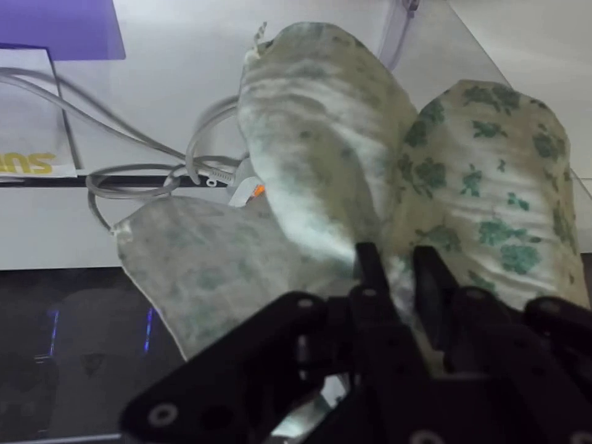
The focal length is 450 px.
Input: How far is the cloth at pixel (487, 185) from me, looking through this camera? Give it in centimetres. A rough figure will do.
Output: 18 centimetres.
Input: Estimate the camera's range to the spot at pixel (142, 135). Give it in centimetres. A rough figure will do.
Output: 54 centimetres.
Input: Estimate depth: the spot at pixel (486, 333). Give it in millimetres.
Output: 100 millimetres.
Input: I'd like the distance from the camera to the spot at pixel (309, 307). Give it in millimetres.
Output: 118 millimetres.
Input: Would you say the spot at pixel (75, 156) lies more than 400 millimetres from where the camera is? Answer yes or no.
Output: Yes.
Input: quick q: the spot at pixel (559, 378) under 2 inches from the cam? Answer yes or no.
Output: No.
